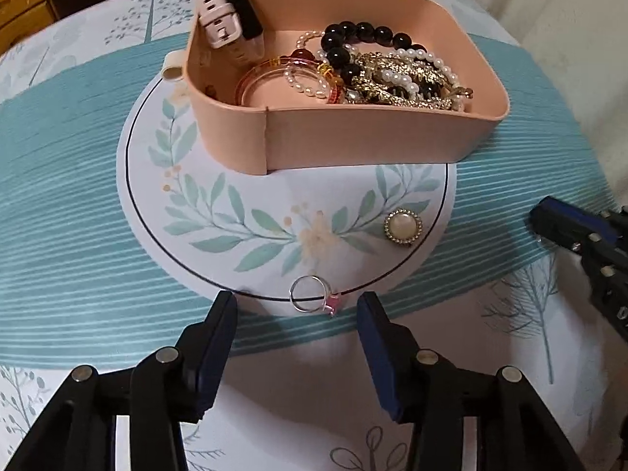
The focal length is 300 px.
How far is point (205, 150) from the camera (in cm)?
15.3
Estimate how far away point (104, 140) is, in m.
0.152
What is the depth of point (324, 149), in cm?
13.7
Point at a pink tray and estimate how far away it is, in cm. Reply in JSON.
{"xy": [343, 138], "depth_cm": 13.0}
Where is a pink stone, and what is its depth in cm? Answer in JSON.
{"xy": [312, 294], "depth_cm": 13.1}
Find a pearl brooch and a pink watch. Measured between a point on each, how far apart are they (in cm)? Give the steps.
Pearl brooch: at (402, 227), depth ≈ 14.3 cm
Pink watch: at (217, 12), depth ≈ 12.5 cm
Offset in the image plane ≈ 14.7 cm
Depth offset = 14.3 − 12.5 = 1.8 cm
Straight-line distance = √(offset in the image plane² + depth offset²) = √(14.7² + 1.8²) = 14.8 cm
